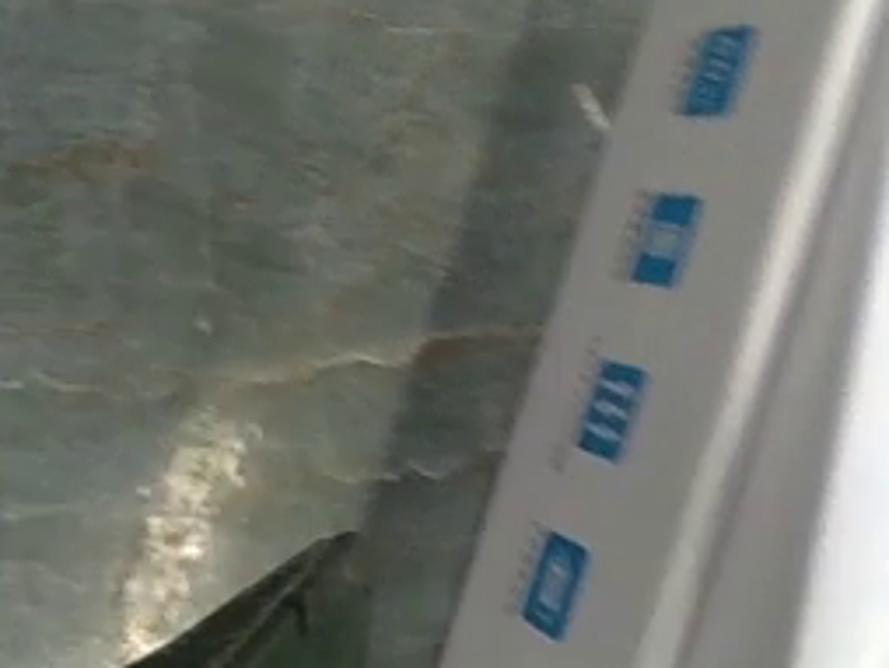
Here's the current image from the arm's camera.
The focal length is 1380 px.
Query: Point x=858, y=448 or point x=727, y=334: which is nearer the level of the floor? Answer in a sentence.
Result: It's point x=727, y=334.
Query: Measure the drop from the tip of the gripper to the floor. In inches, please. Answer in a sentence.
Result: The drop is 3.9 inches.
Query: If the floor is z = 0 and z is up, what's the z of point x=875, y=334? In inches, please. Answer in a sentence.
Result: Its height is 2.9 inches.
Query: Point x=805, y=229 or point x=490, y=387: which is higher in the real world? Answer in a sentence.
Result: It's point x=805, y=229.
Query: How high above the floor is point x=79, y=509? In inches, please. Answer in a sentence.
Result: Its height is 0.0 inches.
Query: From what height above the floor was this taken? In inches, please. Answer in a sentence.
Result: It's 8.6 inches up.
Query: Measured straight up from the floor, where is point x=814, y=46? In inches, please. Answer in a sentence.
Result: Its height is 2.2 inches.
